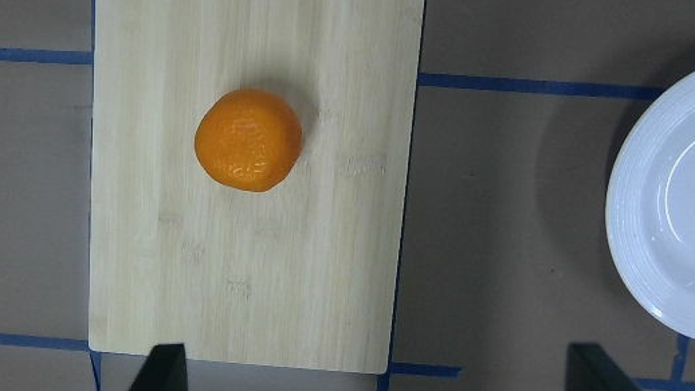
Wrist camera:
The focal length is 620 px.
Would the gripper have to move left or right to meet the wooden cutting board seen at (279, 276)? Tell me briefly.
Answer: Left.
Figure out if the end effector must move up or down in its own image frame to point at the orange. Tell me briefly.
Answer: Direction: up.
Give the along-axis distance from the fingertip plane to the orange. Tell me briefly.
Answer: About 24.7 cm along the axis.
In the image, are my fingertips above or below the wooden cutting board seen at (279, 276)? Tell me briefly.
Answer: In the image, the fingertips are below the wooden cutting board seen at (279, 276).
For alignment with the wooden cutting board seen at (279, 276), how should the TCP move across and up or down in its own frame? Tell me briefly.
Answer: It's 4.9 cm to the left and 8.8 cm down.
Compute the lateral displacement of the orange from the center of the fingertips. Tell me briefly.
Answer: Should be 6.2 cm to the left.
